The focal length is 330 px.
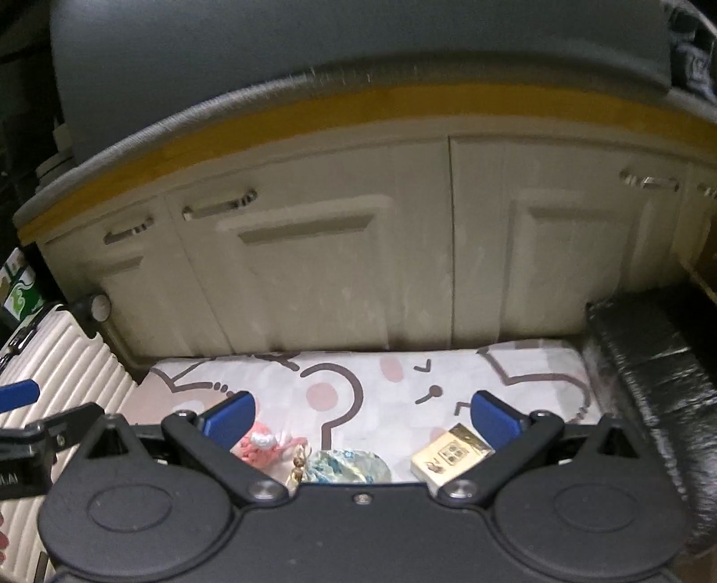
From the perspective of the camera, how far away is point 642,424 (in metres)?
0.247

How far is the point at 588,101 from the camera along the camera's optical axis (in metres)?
0.225

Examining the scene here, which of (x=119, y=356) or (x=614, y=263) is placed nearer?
(x=614, y=263)

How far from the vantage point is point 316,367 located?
18.84 inches

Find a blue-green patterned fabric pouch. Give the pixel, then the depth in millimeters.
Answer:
(345, 467), 317 millimeters

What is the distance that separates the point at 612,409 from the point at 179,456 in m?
0.426

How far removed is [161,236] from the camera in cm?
40.0

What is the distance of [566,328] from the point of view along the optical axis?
436 millimetres

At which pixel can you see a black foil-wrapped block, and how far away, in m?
[645,372], 0.279 m

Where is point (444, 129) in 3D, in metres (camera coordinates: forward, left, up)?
(0.286, -0.078, 0.178)

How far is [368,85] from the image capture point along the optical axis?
0.805ft

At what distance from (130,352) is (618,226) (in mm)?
862

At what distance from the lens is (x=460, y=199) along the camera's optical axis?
342 mm

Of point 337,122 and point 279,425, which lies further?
point 279,425

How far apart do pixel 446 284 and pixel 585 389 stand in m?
0.238

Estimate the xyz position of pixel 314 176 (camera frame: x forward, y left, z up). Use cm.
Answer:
(33.9, 5.4, 14.7)

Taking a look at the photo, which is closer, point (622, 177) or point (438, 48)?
point (438, 48)

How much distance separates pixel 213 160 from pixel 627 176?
0.480 metres

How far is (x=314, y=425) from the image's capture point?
0.402 meters
